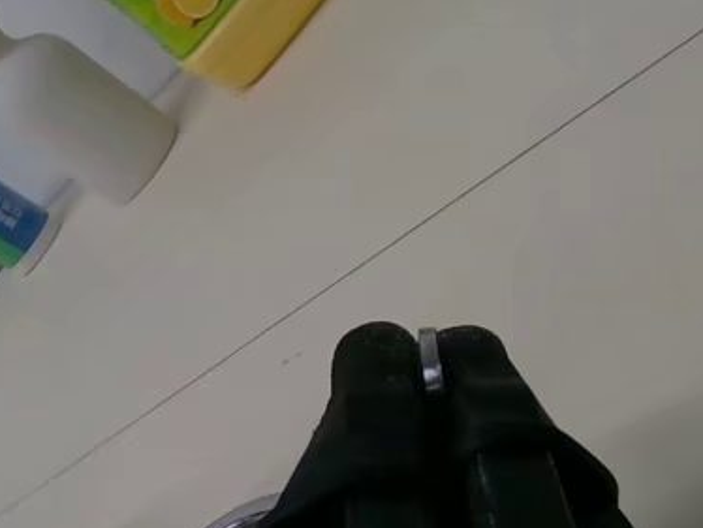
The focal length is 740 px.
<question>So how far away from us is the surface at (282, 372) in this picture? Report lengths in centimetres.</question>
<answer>around 26.4 cm</answer>
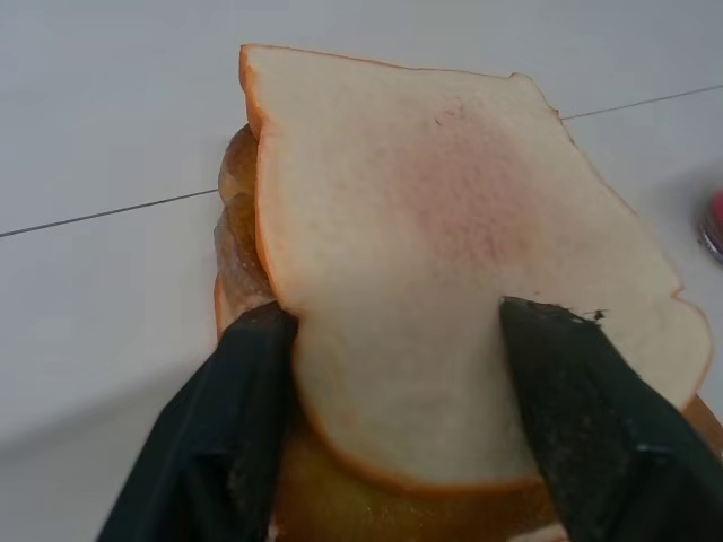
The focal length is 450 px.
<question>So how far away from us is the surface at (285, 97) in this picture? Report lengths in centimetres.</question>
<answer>around 12.0 cm</answer>
